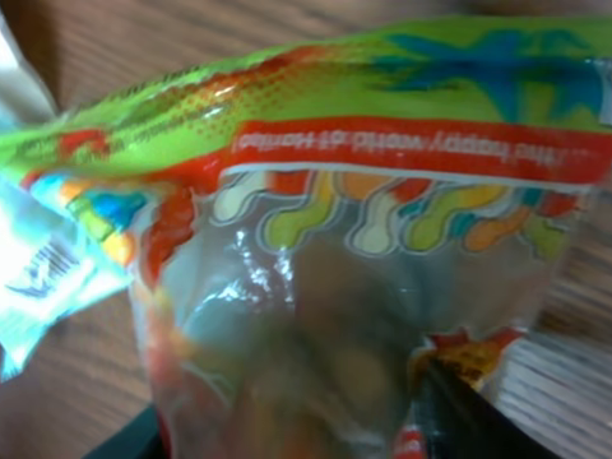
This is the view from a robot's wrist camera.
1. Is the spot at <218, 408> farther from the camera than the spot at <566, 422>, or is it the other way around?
The spot at <566, 422>
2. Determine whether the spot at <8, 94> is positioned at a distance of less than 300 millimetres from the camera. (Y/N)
Y
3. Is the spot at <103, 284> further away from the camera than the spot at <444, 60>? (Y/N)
Y
